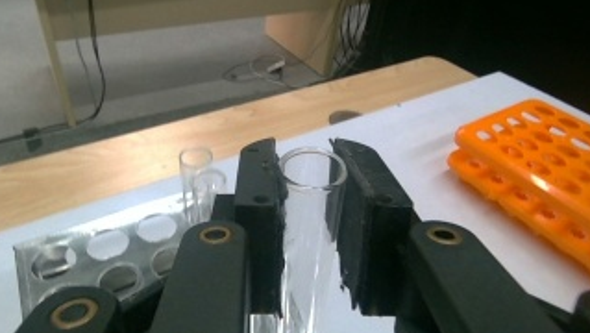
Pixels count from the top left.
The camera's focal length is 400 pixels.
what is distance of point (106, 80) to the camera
roughly 171.0 cm

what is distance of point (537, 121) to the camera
roughly 37.1 cm

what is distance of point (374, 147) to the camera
roughly 39.3 cm

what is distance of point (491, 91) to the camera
roughly 51.0 cm

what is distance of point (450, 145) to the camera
roughly 41.0 cm

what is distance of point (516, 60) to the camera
roughly 116.2 cm

